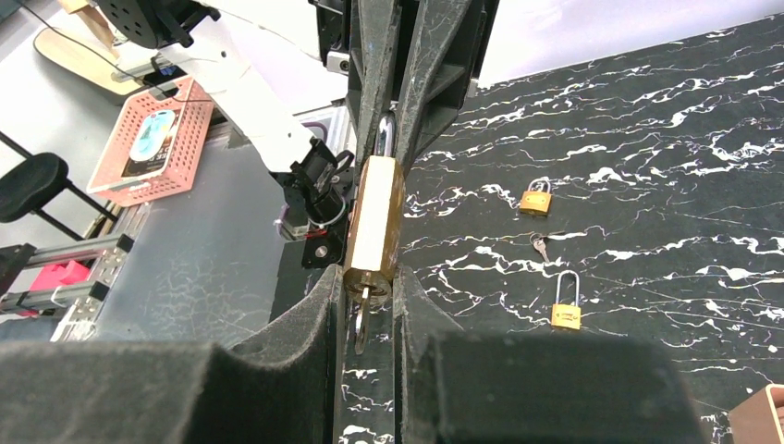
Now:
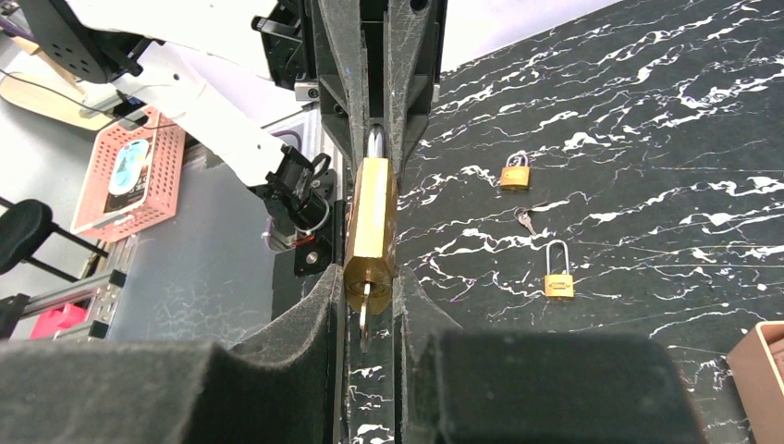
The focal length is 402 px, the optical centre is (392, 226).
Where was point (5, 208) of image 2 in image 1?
[22, 158]
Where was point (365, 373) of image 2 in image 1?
[359, 374]
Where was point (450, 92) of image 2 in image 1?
[481, 108]
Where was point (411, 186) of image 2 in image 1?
[430, 195]
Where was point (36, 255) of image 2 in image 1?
[45, 209]
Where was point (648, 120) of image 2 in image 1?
[677, 165]
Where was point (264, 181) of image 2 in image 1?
[288, 170]
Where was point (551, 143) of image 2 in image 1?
[576, 174]
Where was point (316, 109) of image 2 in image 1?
[345, 104]
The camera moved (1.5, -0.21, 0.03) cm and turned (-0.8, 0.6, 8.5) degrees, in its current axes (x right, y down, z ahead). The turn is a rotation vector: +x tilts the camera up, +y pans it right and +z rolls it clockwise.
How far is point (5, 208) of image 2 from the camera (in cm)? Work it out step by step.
Match in image 1: (22, 158)
Lens distortion: small
Without the rotation = (22, 158) rotated by (0.8, -0.6, -8.5) degrees = (7, 208)
Disparity in x = 7 - 5 = 2 px, too small to triangulate
Depth ≈ 167.4 cm
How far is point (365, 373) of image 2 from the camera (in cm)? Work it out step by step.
Match in image 1: (359, 374)
Lens distortion: small
Without the rotation = (359, 374) rotated by (0.8, -0.6, -8.5) degrees = (377, 371)
Disparity in x = 377 - 365 = 12 px
Pixels from centre = 377 - 392 = -15 px
Depth = (focal length · move right - pixels from centre · move ahead) / disparity = (402 · 1.5 - (-15) · 0.03) / 12 = (603 - (-0.45)) / 12 = 603.45 / 12 = 50.3 cm
